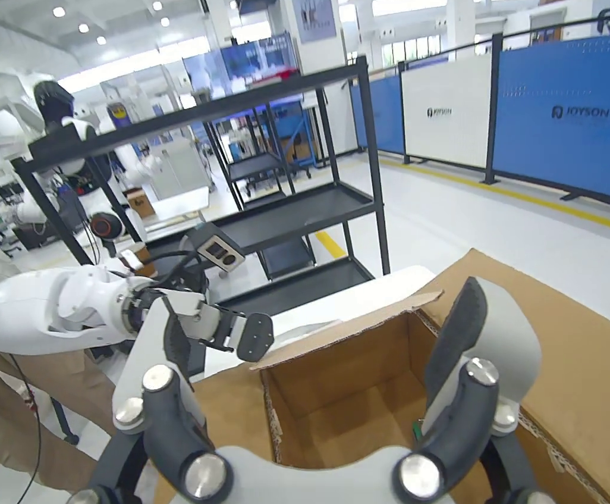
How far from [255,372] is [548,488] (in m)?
0.322

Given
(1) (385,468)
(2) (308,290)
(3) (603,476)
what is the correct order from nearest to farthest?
(1) (385,468) → (3) (603,476) → (2) (308,290)

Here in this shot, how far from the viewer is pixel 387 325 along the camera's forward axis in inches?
16.24

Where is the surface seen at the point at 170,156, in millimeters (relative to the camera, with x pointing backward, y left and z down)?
(-3127, 1417, -985)

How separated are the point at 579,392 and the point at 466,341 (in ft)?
0.836

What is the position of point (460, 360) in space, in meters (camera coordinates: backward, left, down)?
(-0.073, -0.042, 0.030)

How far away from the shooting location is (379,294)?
0.689m

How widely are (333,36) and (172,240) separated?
3.068m

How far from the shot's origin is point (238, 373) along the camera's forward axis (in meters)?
0.380

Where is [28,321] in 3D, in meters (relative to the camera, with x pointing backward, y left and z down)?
(-0.368, 0.352, 0.088)

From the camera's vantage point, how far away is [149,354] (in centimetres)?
9.0

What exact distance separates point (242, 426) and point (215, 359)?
0.354m

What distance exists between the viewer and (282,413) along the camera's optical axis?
385 millimetres

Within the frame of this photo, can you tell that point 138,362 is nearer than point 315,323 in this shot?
Yes

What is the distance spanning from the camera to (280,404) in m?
0.389

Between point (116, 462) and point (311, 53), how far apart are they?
3.610m

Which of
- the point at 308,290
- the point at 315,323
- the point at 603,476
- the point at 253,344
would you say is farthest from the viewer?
the point at 308,290

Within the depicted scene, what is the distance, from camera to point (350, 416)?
43.4cm

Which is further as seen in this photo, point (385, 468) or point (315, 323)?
point (315, 323)

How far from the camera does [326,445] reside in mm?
405

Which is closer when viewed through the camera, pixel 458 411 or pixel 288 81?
pixel 458 411

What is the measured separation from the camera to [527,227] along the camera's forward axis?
5.909 feet

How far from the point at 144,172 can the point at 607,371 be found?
164.6 centimetres
